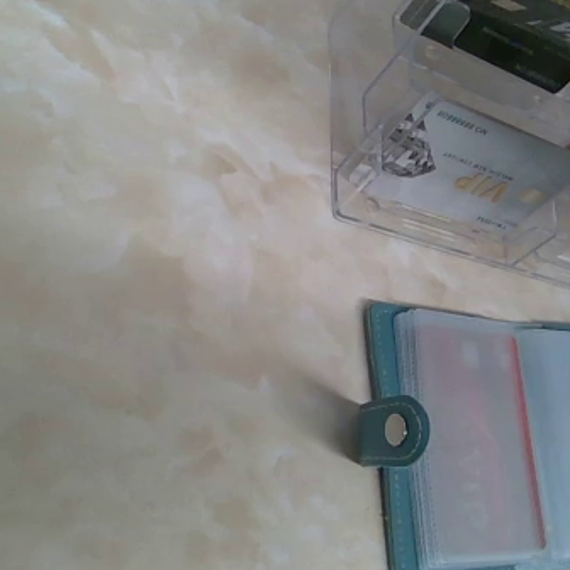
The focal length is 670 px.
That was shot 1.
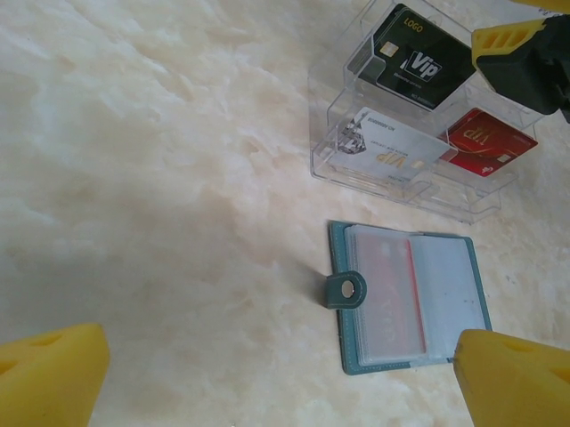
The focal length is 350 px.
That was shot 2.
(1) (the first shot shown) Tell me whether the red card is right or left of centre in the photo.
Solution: Right
